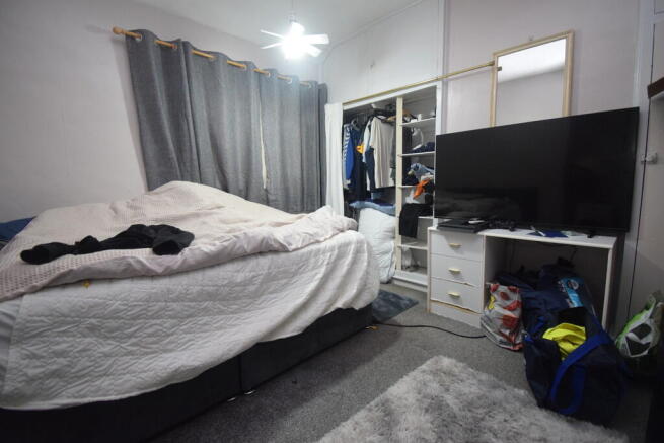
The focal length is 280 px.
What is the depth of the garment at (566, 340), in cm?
142.6
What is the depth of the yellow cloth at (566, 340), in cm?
142.6
